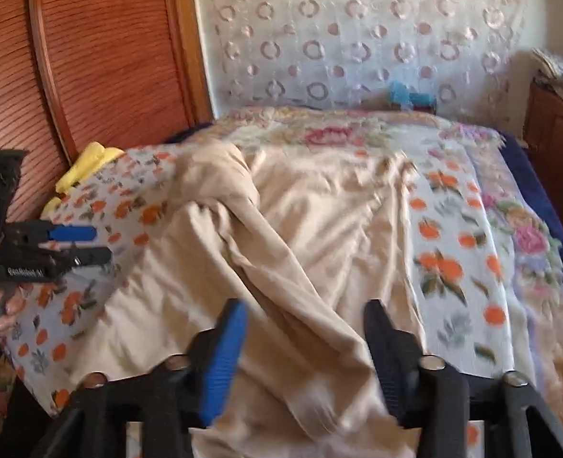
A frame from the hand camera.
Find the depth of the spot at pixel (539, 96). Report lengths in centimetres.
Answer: Around 114.4 cm.
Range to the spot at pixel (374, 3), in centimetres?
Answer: The spot at pixel (374, 3) sits about 138.3 cm away.
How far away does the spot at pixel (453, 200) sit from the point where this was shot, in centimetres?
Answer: 28.9 cm or so.
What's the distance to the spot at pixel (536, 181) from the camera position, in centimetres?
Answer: 76.1 cm or so.
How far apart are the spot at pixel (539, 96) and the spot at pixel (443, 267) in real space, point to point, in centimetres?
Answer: Roughly 188.7 cm in a straight line.
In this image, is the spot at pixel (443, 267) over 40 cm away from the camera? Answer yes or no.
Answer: no
